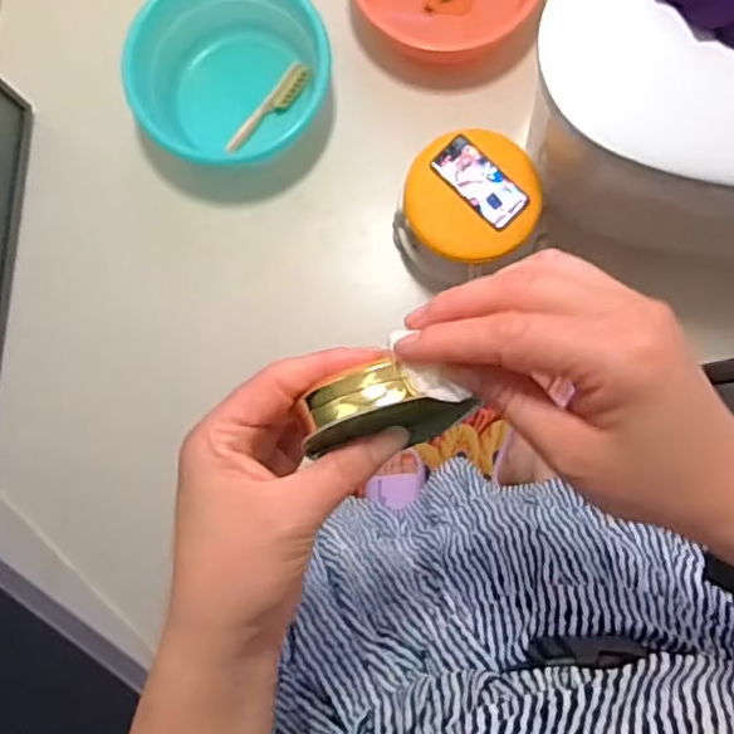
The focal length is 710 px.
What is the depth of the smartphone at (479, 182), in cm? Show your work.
Edge pixels: (443, 148), (516, 218)
Real size parallel to the image plane ≈ 17.3 cm
Size in pixels = √((516 - 443)² + (218 - 148)²) = 101 px
Distance = focal length · real size / size in pixels = 710 · 17.3 / 101 = 121.6 cm
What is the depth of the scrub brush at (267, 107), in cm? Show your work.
Edge pixels: (305, 65), (233, 153)
Real size parallel to the image plane ≈ 23.1 cm
Size in pixels = √((305 - 233)² + (153 - 65)²) = 114 px
Distance = focal length · real size / size in pixels = 710 · 23.1 / 114 = 143.9 cm
